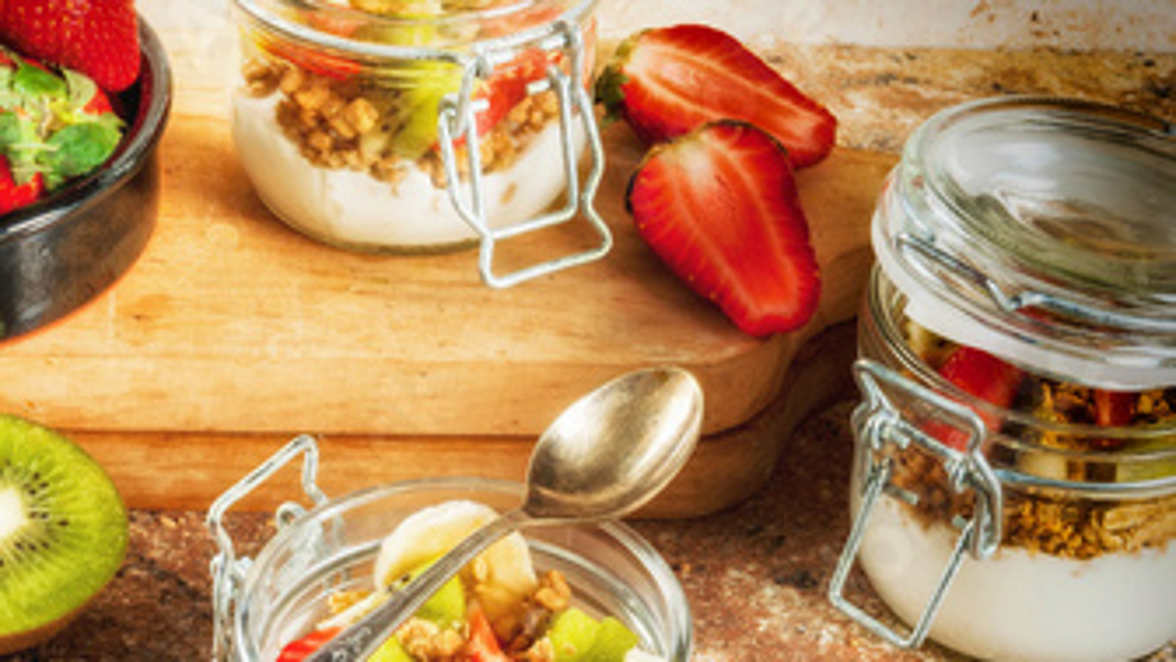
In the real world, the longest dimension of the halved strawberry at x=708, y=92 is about 5.3cm.
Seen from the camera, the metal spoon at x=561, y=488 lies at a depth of 52.4cm.
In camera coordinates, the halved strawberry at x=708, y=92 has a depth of 63.2cm.
